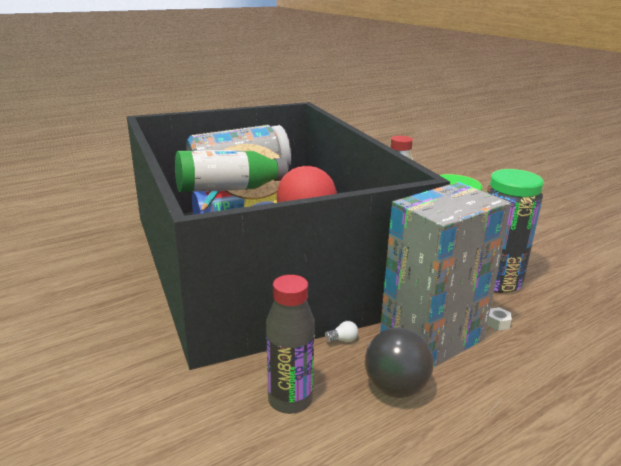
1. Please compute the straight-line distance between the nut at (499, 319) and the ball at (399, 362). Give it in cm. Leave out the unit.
19.3
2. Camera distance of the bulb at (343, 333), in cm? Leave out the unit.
59.7
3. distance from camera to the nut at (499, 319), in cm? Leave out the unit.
63.1
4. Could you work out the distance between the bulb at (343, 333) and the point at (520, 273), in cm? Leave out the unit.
25.8
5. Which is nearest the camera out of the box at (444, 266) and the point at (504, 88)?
box at (444, 266)
